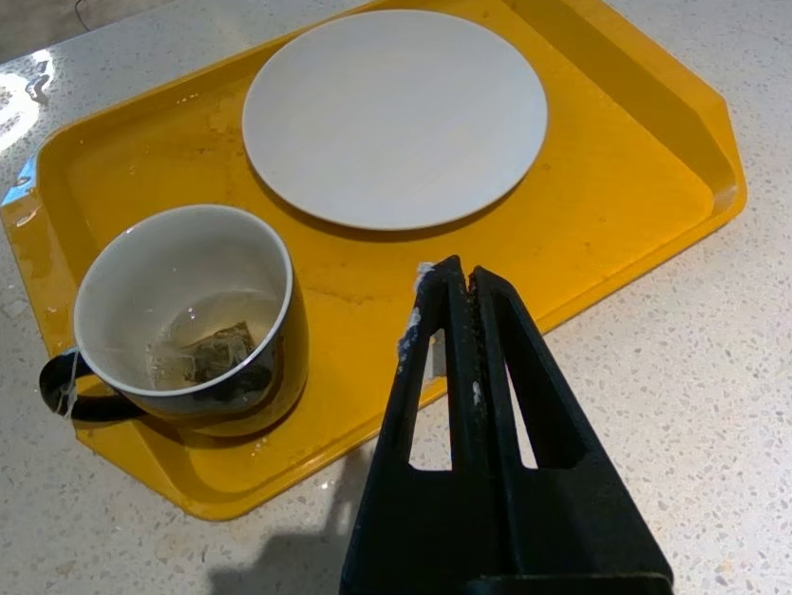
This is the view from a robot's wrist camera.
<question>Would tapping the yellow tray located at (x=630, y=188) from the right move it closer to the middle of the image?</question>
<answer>yes</answer>
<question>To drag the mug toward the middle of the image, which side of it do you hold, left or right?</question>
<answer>right</answer>
